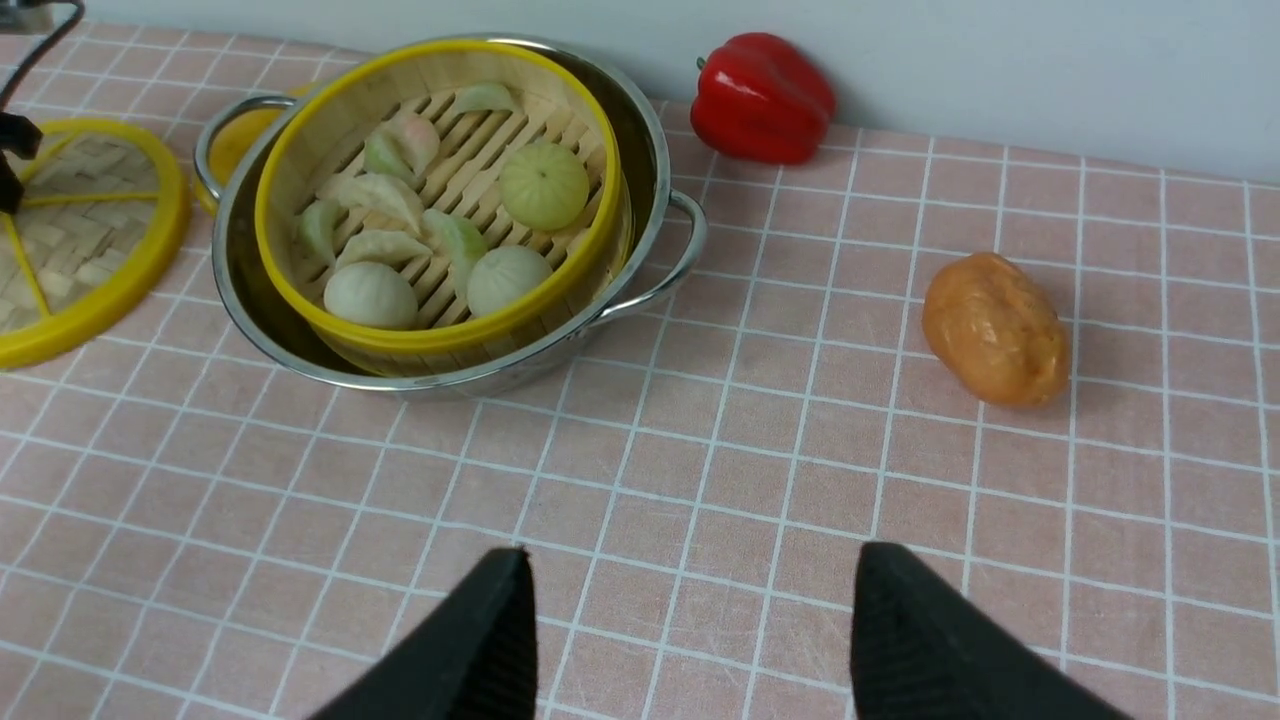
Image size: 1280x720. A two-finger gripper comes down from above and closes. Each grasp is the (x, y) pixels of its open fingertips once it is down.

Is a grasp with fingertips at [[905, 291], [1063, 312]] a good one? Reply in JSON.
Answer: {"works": true}

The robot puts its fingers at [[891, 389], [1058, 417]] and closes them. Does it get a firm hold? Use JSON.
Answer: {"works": false, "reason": "slips"}

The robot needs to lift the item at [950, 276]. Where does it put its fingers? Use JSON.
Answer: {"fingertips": [[915, 363], [1063, 311]]}

